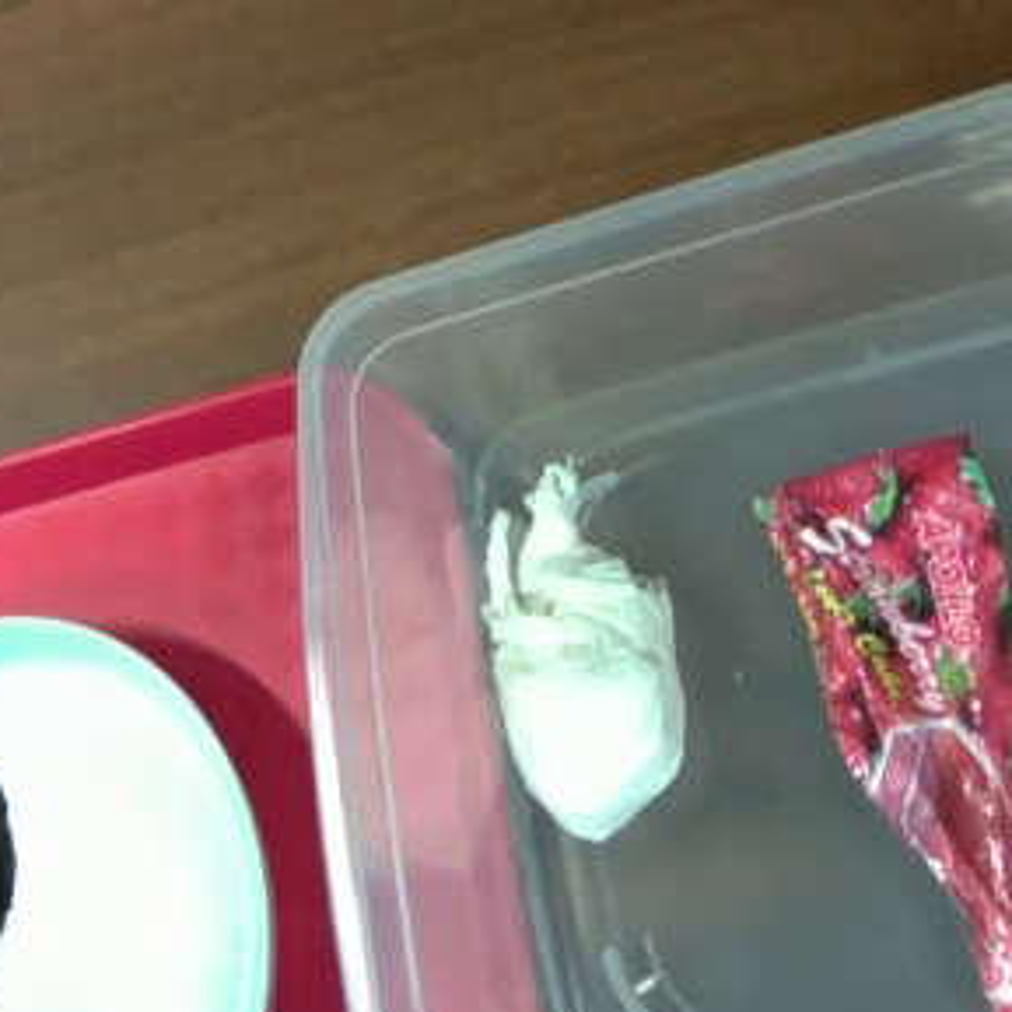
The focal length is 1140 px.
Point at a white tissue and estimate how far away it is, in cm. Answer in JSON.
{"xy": [576, 614], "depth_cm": 27.4}
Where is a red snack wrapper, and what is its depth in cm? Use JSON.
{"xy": [880, 527], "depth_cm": 28.2}
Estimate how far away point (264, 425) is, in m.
0.348
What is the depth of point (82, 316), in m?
0.396
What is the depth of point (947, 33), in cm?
35.0
